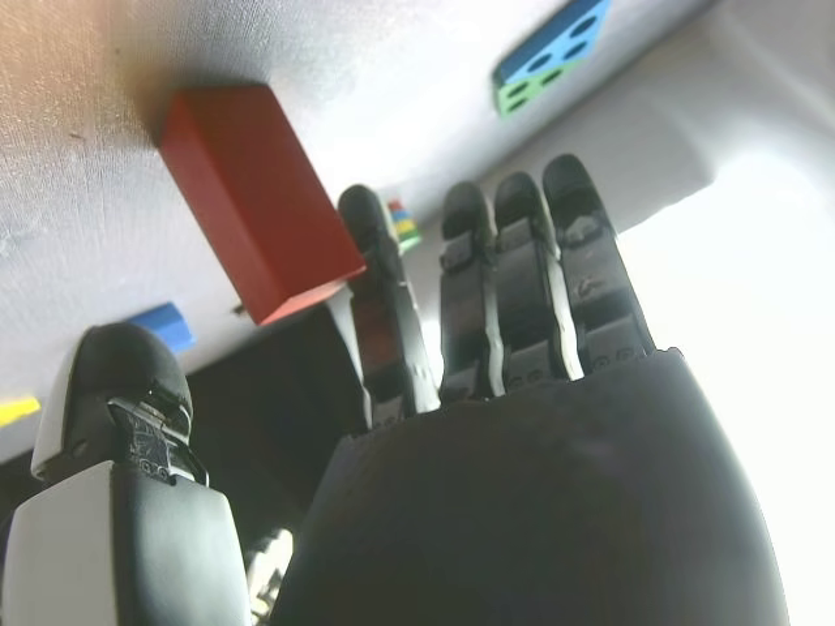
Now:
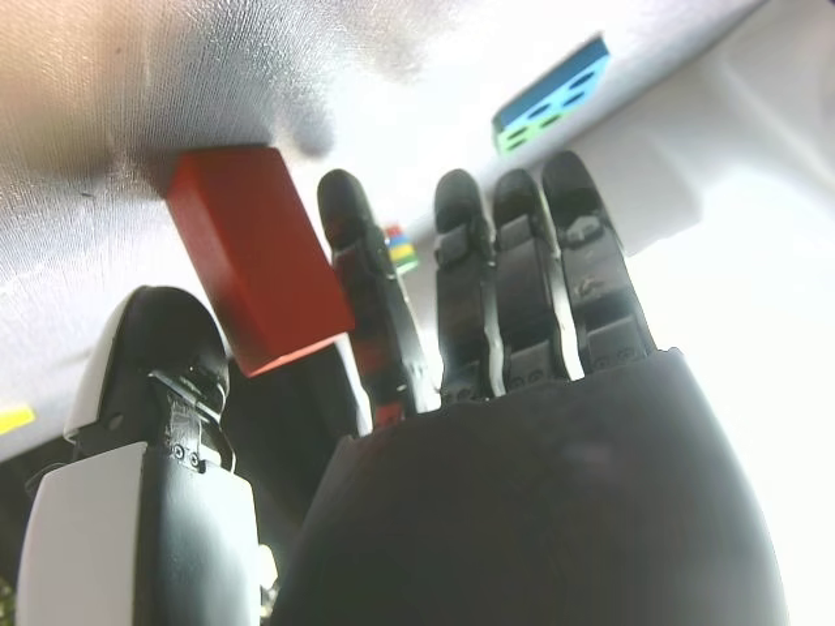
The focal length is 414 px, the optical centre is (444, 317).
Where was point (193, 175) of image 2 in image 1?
[185, 115]
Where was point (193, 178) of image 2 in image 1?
[186, 117]
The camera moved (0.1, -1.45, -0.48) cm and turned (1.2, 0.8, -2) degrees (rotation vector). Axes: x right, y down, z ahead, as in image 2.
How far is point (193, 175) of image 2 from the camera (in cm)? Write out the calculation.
Match in image 1: (185, 115)
Lens distortion: too large to triangulate
Estimated depth ≈ 10.9 cm
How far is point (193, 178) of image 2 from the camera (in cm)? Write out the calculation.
Match in image 1: (186, 117)
Lens distortion: too large to triangulate
Estimated depth ≈ 10.9 cm
